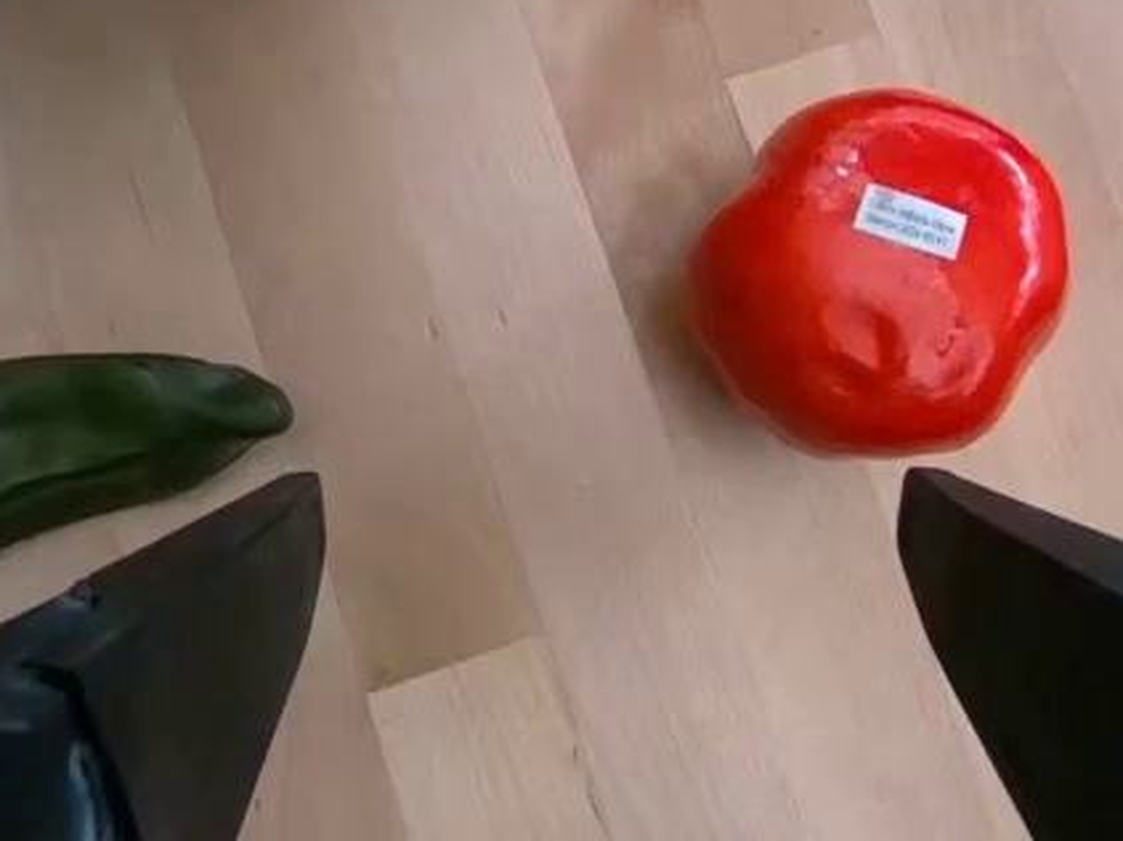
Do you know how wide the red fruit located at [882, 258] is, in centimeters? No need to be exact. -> Approximately 7 centimeters.
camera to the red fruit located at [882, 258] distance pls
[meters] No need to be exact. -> Approximately 0.17 meters.
